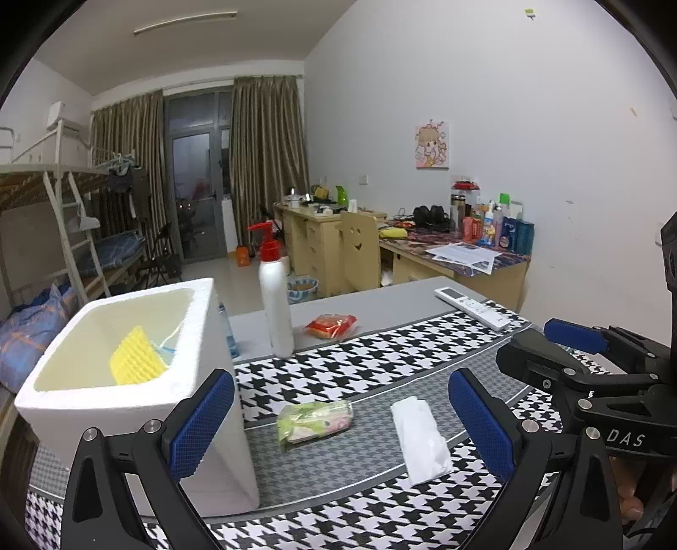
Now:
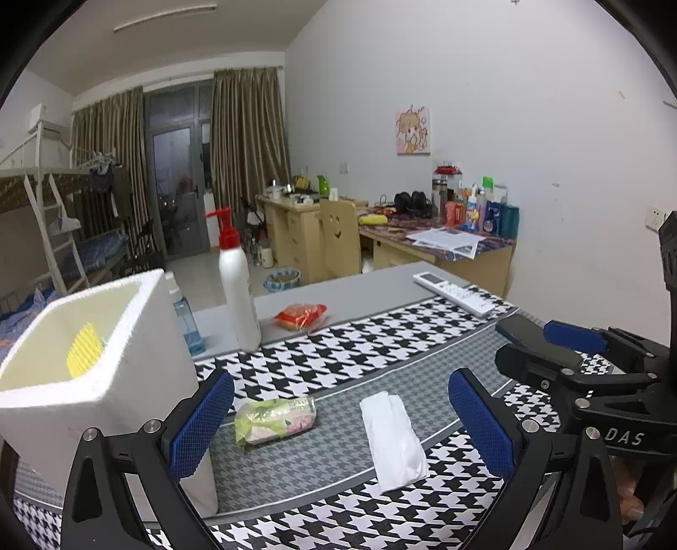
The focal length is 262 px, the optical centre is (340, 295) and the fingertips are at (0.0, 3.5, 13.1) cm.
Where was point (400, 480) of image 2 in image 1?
[428, 474]
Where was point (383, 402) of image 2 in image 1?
[412, 406]
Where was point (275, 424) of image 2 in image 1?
[315, 424]
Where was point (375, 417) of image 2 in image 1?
[405, 419]
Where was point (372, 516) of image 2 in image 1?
[403, 507]
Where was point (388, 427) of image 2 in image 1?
[417, 428]
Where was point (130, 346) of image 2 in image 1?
[201, 351]
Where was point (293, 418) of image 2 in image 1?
[331, 419]
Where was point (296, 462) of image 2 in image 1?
[334, 459]
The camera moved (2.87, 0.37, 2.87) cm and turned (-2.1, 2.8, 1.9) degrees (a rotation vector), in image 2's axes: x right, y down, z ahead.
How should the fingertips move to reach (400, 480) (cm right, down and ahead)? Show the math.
Match in image 1: (428, 474)
Lens distortion: too large to triangulate
Depth ≈ 17.3 cm
Right of the camera ≈ 4.9 cm
Down from the camera ≈ 15.4 cm
From the fingertips = (right, down, depth) − fingertips = (4.9, 15.4, 17.3) − (0.0, 3.5, 13.1) = (4.9, 11.9, 4.2) cm
Between the fingers? no
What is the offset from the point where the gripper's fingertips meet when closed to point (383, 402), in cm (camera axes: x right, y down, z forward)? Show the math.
Match in image 1: (412, 406)
Lens distortion: too large to triangulate
Depth ≈ 24.8 cm
Right of the camera ≈ 4.3 cm
Down from the camera ≈ 11.0 cm
From the fingertips = (right, down, depth) − fingertips = (4.3, 11.0, 24.8) − (0.0, 3.5, 13.1) = (4.3, 7.5, 11.7) cm
Between the fingers? no
